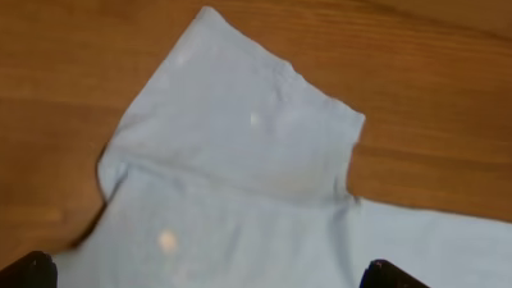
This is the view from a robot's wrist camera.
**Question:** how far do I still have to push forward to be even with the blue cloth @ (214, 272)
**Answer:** Approx. 19.1 cm

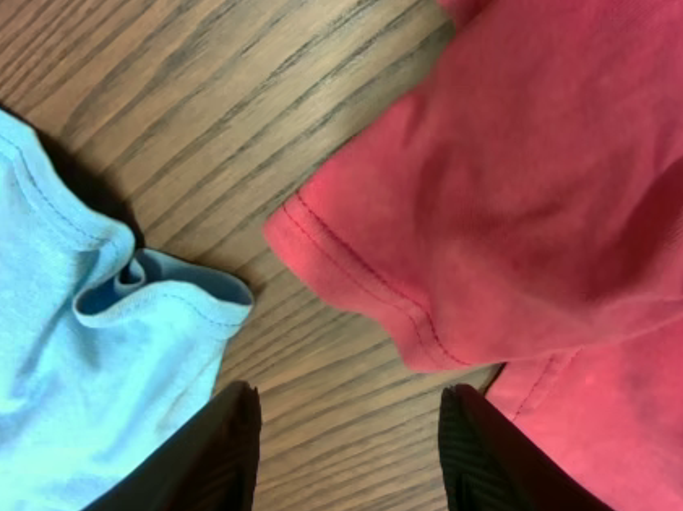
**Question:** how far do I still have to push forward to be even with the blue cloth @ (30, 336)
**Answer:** Approx. 8.2 cm

